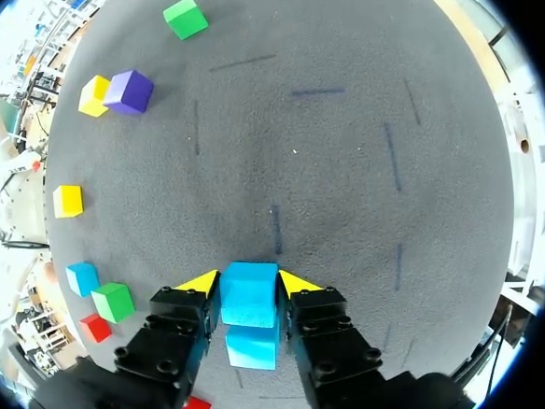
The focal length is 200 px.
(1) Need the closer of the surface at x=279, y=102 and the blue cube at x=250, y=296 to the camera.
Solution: The blue cube at x=250, y=296 is closest.
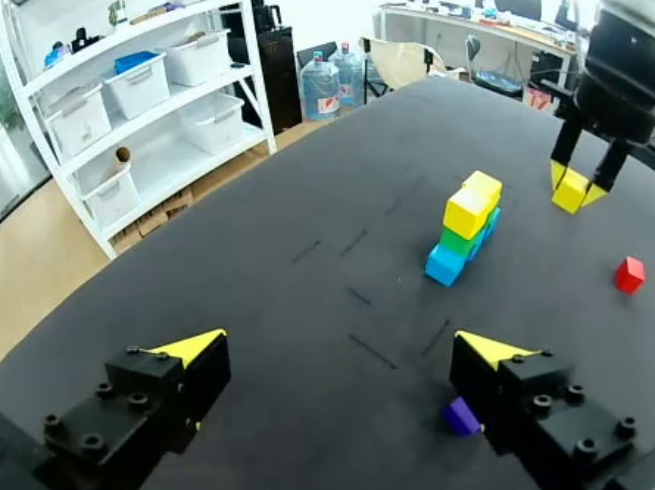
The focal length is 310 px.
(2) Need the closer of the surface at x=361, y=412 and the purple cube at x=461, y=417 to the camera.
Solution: The purple cube at x=461, y=417 is closest.
